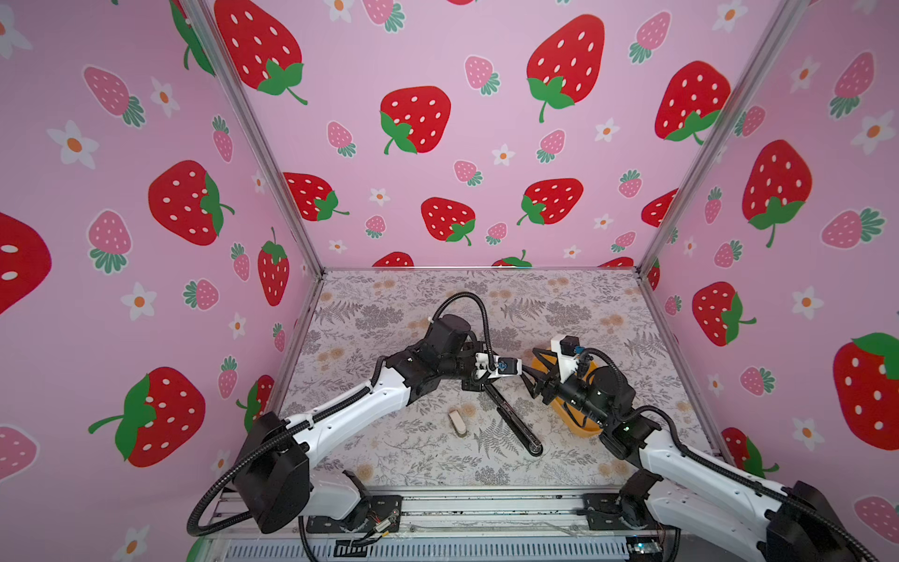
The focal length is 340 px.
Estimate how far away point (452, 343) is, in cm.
61.3
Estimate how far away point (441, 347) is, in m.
0.597
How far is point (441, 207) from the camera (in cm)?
108.6
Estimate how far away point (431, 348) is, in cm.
61.1
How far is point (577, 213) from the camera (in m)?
1.101
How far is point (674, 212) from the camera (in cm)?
106.3
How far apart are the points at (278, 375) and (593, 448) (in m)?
0.905
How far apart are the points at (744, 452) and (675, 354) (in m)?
0.312
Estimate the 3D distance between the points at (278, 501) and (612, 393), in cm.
51.4
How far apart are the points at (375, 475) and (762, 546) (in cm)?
70.9
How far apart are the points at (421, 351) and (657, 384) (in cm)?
72.0
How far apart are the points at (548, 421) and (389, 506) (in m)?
0.433
